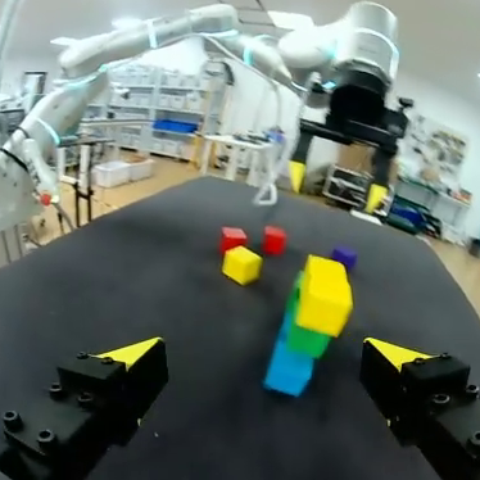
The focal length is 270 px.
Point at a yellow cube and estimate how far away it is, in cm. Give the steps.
Position in the image: (241, 263)
Edge pixels: (225, 255), (258, 275)
Size in pixels = √((258 - 225)² + (275 - 255)²) = 39 px
True size ≈ 4.7 cm
Depth = focal length × true size / size in pixels = 270 × 4.7 / 39 = 32.5 cm
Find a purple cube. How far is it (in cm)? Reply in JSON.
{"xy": [349, 257], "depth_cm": 40.4}
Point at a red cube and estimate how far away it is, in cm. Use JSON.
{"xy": [275, 236], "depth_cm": 40.7}
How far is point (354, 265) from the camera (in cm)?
44.6
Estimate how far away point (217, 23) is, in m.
0.53
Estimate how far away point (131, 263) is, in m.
0.30
